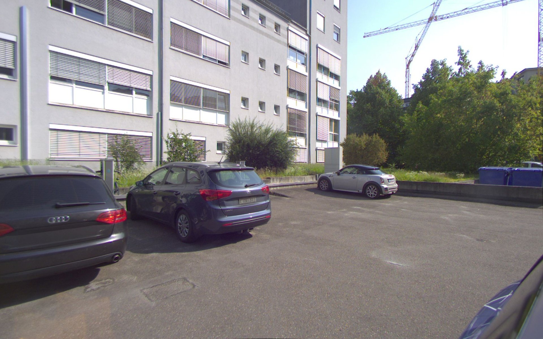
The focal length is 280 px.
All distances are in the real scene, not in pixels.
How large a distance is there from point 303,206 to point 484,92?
17.5 metres

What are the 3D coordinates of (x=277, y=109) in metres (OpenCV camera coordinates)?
(0.71, -4.30, 22.07)

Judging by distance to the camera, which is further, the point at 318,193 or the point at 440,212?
the point at 318,193

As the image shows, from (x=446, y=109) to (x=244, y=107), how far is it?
14.4 m

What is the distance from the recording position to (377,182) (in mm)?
11726

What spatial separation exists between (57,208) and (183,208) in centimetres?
235

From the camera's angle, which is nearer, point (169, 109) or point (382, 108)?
point (169, 109)

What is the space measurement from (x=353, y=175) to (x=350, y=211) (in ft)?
14.1

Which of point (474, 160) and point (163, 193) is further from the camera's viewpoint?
point (474, 160)

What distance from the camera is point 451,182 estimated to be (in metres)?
11.9

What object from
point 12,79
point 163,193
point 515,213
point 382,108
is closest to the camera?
point 163,193

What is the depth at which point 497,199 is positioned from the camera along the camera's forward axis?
10331 mm

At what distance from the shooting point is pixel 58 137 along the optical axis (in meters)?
11.7

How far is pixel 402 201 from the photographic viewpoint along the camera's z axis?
34.8 ft

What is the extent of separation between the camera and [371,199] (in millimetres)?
11133

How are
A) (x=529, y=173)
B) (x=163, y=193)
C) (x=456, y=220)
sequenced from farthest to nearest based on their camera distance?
(x=529, y=173), (x=456, y=220), (x=163, y=193)

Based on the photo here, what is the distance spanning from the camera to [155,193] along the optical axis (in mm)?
6195

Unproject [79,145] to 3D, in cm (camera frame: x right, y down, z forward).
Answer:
(-819, -88, 1221)

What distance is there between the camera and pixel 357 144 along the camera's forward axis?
76.6 feet

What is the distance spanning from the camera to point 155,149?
14.7 metres

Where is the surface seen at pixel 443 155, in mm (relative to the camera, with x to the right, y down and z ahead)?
(12081, -705, 19373)

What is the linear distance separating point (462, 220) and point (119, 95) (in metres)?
14.4

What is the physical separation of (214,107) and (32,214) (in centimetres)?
1523
